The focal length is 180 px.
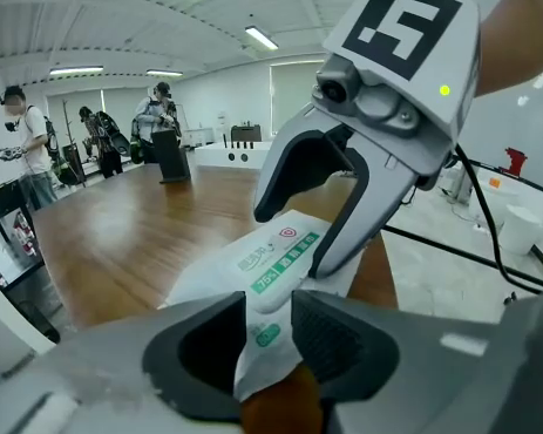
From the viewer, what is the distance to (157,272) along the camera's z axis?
0.198 m

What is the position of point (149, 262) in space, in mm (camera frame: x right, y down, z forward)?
(-167, 66, 212)

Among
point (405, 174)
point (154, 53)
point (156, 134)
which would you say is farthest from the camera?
point (154, 53)

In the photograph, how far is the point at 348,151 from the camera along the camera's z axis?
0.106 metres

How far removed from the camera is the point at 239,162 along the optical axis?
85.29 inches

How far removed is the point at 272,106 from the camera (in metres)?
3.823

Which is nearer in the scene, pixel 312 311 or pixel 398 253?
pixel 312 311

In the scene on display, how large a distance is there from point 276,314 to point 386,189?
0.112 metres

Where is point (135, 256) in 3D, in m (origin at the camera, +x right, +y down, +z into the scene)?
(-0.199, 0.062, 0.219)

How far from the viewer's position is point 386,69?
0.064 m

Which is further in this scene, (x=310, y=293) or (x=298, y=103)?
(x=298, y=103)

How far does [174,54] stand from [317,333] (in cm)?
507.7

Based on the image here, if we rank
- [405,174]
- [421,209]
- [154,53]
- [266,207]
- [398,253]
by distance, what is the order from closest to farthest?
[405,174], [266,207], [398,253], [421,209], [154,53]

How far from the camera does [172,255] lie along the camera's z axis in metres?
0.228

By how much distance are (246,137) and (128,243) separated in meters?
4.220

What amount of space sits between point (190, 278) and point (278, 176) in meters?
0.112

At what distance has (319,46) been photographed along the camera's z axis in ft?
9.398

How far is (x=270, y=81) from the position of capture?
358.4cm

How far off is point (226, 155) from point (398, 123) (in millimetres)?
2342

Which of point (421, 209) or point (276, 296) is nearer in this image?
point (276, 296)

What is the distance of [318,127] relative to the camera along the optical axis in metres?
0.122

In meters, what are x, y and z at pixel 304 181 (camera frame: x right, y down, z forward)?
(0.033, -0.035, 0.172)

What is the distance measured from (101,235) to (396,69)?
0.445 m
